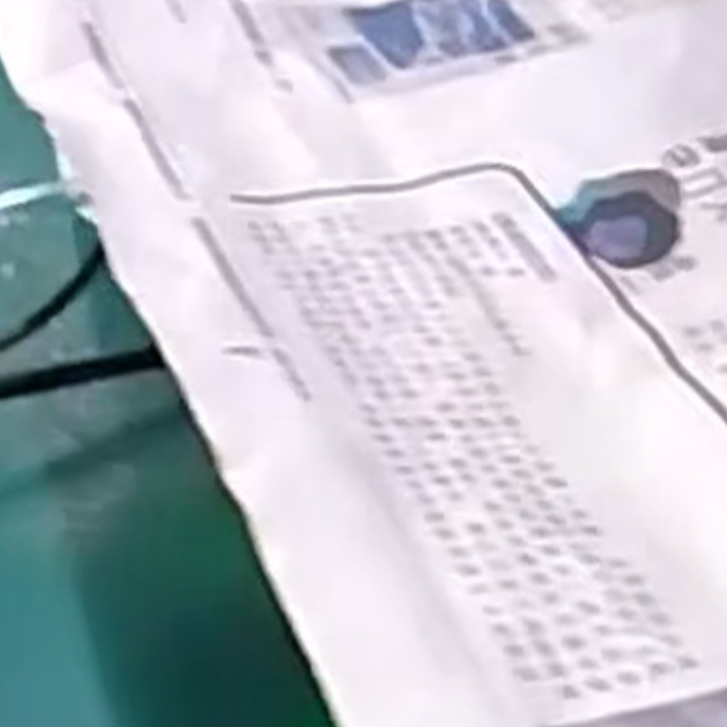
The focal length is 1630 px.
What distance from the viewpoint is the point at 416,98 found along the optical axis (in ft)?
0.914

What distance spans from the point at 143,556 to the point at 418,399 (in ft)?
0.406

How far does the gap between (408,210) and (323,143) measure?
23 mm

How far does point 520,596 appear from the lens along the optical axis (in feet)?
0.612

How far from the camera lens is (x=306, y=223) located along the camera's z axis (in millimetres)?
248

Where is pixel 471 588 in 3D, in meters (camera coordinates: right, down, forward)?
(0.012, 0.026, 0.186)

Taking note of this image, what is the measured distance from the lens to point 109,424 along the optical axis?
0.345 m

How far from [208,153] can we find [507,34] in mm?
66

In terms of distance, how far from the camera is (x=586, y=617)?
185 mm

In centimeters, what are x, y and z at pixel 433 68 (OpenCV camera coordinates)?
(1.2, -5.2, 28.8)

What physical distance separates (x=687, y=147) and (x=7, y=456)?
0.156m

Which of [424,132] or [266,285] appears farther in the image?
[424,132]

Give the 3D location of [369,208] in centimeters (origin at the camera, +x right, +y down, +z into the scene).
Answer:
(0.1, -2.4, 25.2)

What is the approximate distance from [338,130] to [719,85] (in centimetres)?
6.7

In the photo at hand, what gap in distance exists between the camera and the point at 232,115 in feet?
0.878

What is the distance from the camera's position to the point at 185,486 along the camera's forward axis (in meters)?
0.334

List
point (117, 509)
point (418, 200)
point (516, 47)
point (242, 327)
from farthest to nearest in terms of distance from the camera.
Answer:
1. point (117, 509)
2. point (516, 47)
3. point (418, 200)
4. point (242, 327)

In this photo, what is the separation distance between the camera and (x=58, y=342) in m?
0.338

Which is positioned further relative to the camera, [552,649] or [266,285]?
[266,285]

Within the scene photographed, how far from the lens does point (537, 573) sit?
19.0cm

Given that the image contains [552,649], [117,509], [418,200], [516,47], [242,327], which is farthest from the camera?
[117,509]

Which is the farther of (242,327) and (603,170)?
(603,170)

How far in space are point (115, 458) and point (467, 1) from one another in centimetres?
11.9
